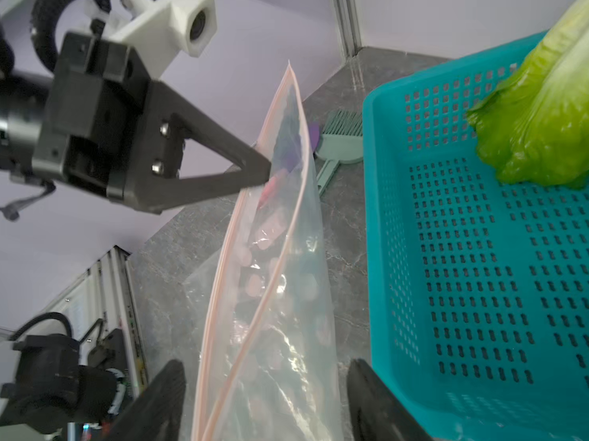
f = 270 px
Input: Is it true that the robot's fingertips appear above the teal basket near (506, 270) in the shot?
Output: no
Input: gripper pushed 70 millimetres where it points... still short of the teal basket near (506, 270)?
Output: yes
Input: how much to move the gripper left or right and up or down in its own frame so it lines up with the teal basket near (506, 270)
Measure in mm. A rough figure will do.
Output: 247 millimetres right, 73 millimetres down
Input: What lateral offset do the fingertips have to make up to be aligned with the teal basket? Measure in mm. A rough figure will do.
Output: 247 millimetres right
